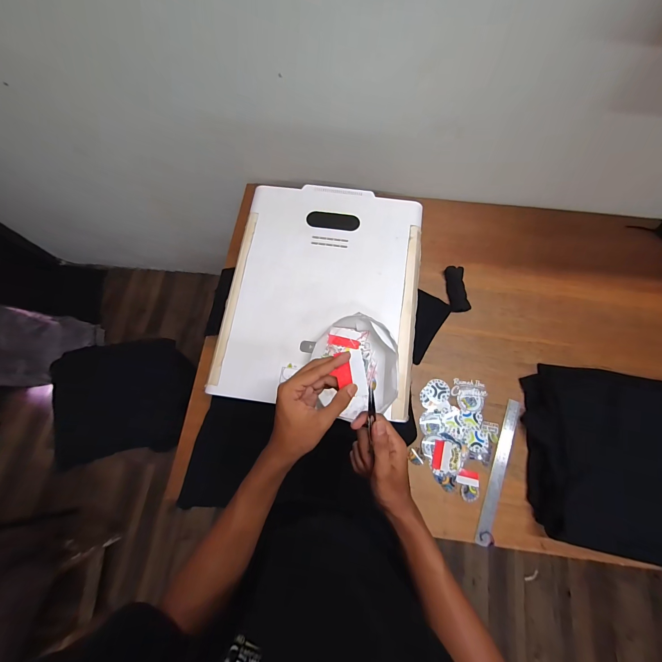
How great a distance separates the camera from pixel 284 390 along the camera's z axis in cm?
37.6

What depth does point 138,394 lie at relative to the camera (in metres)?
1.070

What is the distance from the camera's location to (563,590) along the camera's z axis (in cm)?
127.1

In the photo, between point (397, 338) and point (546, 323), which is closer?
point (397, 338)

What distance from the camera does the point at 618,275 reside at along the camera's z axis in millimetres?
829

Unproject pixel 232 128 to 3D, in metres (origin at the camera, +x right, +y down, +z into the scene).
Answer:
(-0.539, -1.108, 1.644)

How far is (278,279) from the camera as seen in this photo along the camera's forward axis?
2.196ft

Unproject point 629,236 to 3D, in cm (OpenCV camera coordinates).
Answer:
(85.9, -27.0, 86.4)

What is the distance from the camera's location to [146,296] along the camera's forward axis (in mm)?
1708

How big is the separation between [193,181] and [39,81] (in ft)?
2.182

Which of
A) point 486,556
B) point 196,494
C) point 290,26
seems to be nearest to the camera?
point 196,494

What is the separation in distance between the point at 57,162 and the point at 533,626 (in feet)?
9.397

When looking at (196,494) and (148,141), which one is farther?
(148,141)

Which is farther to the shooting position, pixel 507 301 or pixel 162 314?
pixel 162 314

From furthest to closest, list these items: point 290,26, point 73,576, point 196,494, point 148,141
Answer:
point 148,141
point 73,576
point 290,26
point 196,494

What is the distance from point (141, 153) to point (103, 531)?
1.790 meters

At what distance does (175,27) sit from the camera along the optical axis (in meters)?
1.333

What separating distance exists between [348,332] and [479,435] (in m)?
0.415

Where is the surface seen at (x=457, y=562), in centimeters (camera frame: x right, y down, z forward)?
(55.3, 101.0, 131.1)

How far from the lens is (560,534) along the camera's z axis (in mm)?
608

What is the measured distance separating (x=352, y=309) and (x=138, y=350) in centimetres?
86.5

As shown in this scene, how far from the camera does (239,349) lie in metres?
0.626

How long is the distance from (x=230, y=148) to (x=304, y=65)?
90.2 centimetres
